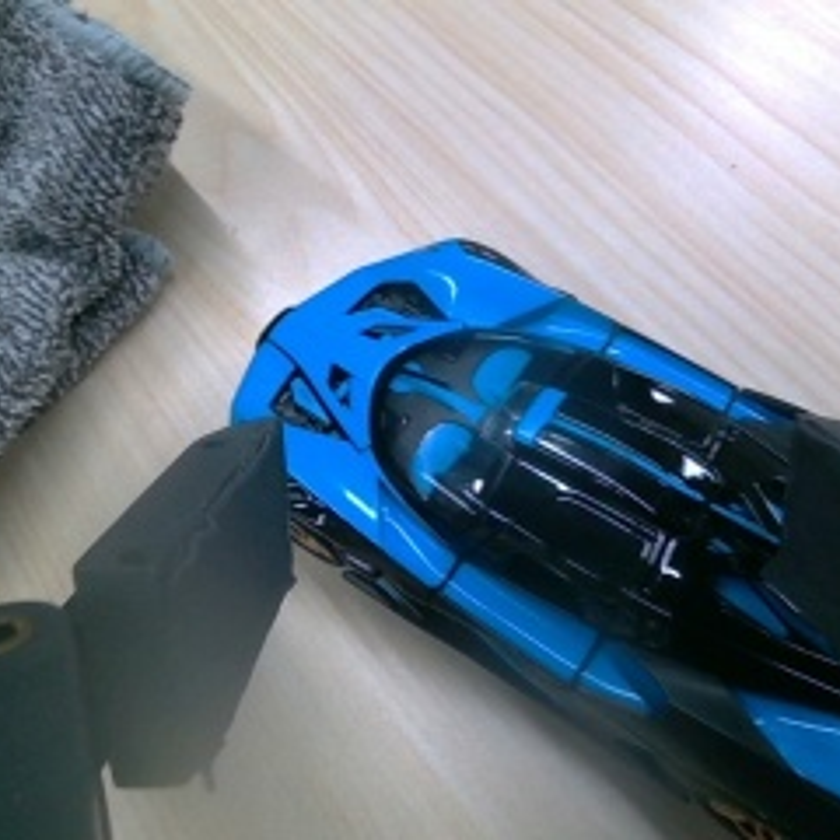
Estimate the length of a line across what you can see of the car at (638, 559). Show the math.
True span ≈ 6.2 cm
Opposite edges: (548, 701), (748, 388)
Apparent span = √((748 - 548)² + (701 - 388)²) = 371 px
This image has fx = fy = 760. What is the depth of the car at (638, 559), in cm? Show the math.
Depth = focal length × true span / apparent span = 760 × 6.2 / 371 = 12.7 cm
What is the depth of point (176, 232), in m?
0.190
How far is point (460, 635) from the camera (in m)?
0.124
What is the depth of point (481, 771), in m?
0.128
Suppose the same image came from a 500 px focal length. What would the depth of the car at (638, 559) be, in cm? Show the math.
Depth = focal length × true span / apparent span = 500 × 6.2 / 371 = 8.4 cm
